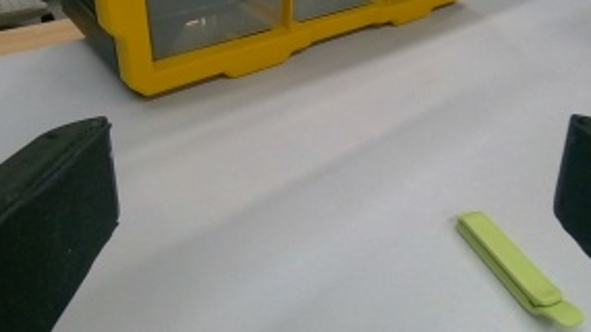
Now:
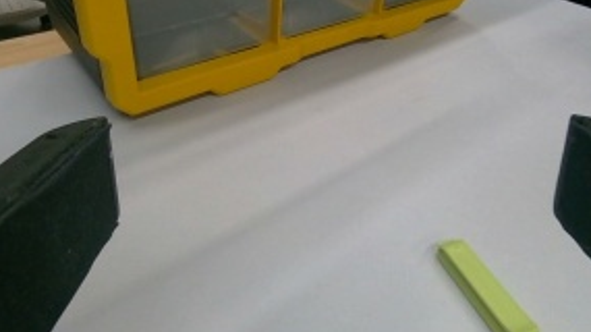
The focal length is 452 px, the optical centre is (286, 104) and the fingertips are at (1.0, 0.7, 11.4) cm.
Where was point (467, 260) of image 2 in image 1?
[487, 230]
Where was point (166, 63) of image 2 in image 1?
[180, 45]
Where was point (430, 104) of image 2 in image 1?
[441, 87]
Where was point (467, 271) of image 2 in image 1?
[488, 241]
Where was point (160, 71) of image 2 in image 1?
[174, 52]
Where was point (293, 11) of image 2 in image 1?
out of view
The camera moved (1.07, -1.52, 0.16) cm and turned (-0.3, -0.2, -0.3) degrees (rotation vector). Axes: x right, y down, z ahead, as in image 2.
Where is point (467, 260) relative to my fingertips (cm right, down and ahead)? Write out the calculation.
Same point in image 1: (487, 230)
Lens distortion: small
With the camera's turn undone = (487, 230) rotated by (0.3, 0.2, 0.3) degrees = (488, 229)
Disparity in y = 229 - 260 = -31 px
Pixels from centre = 229 - 104 = 125 px
Depth = (focal length * move down - pixels from centre * move ahead) / disparity = (452 * (-1.52) - 125 * 0.16) / (-31) = (-687.04 - 20) / (-31) = -707.04 / (-31) = 22.8 cm
Right of the camera = (x - centre x) * depth / focal length = (467 - 286) * 22.8 / 452 = 9.1 cm
Down from the camera = (y - centre y) * depth / focal length = (260 - 104) * 22.8 / 452 = 7.9 cm
From the fingertips = (right, down, depth) - fingertips = (9.1, 7.9, 22.8) - (1.0, 0.7, 11.4) = (8.1, 7.2, 11.4) cm
Between the fingers? no
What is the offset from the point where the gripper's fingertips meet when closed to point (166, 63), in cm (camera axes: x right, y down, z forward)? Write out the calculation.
Same point in image 1: (180, 45)
Lens distortion: small
With the camera's turn undone = (180, 45) rotated by (0.3, 0.2, 0.3) degrees = (182, 42)
Disparity in y = 42 - 63 = -21 px
Pixels from centre = 42 - 104 = -62 px
Depth = (focal length * move down - pixels from centre * move ahead) / disparity = (452 * (-1.52) - (-62) * 0.16) / (-21) = (-687.04 - (-9.92)) / (-21) = -677.12 / (-21) = 32.2 cm
Right of the camera = (x - centre x) * depth / focal length = (166 - 286) * 32.2 / 452 = -8.5 cm
Down from the camera = (y - centre y) * depth / focal length = (63 - 104) * 32.2 / 452 = -2.9 cm
From the fingertips = (right, down, depth) - fingertips = (-8.5, -2.9, 32.2) - (1.0, 0.7, 11.4) = (-9.5, -3.6, 20.8) cm
Between the fingers? no
